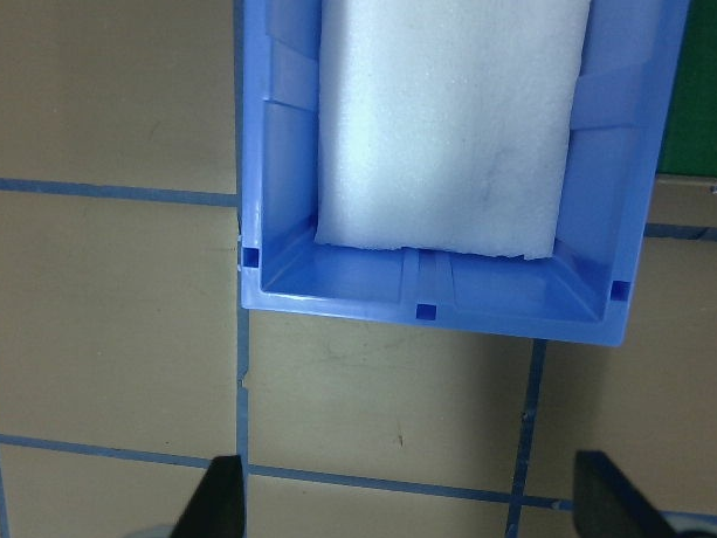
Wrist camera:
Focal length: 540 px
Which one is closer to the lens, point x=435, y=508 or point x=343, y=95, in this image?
point x=343, y=95
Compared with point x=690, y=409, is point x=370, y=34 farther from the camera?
no
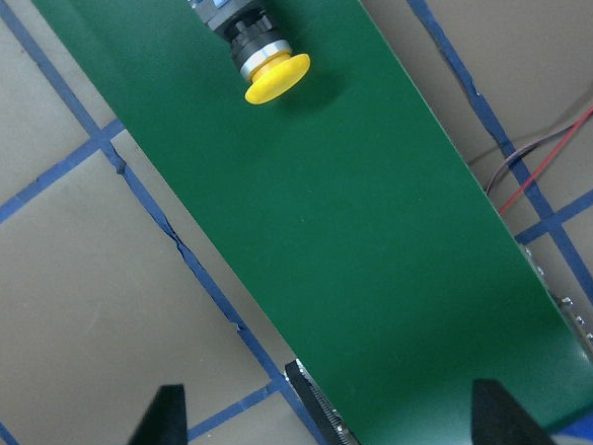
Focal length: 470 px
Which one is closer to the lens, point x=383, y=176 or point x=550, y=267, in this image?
point x=383, y=176
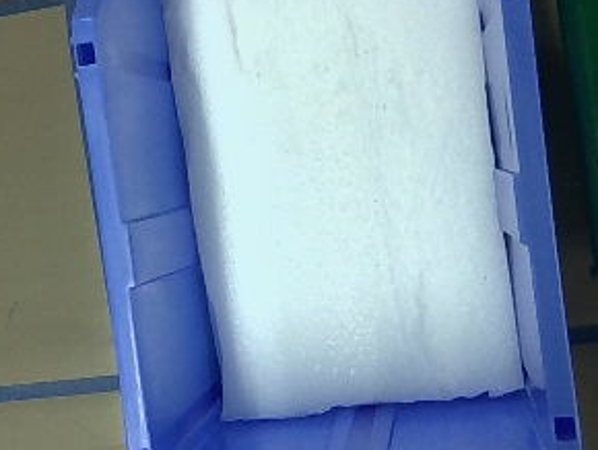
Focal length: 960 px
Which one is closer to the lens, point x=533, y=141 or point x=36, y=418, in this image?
point x=533, y=141
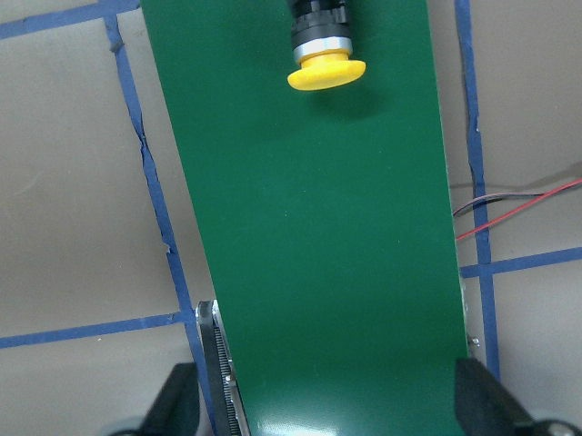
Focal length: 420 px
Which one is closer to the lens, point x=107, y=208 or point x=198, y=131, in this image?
point x=198, y=131
